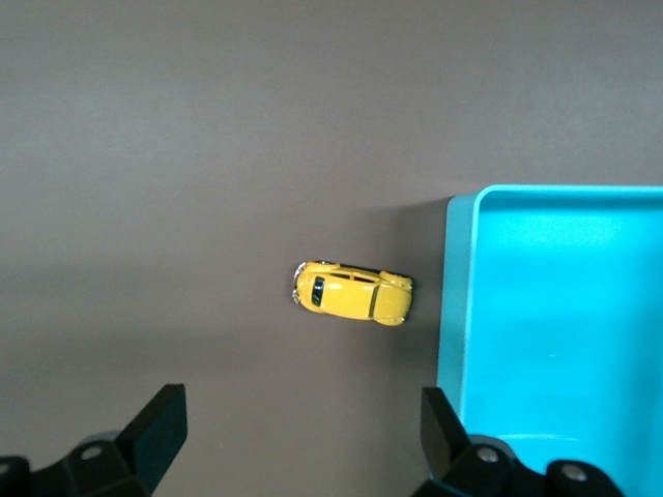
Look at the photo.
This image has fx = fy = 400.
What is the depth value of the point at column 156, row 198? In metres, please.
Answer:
0.366 metres
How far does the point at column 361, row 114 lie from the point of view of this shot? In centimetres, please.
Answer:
35.4 centimetres
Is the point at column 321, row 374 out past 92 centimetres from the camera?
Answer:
no
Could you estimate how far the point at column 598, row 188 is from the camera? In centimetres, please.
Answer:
27.9 centimetres
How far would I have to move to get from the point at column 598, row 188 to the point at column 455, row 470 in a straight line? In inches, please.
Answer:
10.1 inches
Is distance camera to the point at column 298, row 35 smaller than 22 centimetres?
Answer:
no
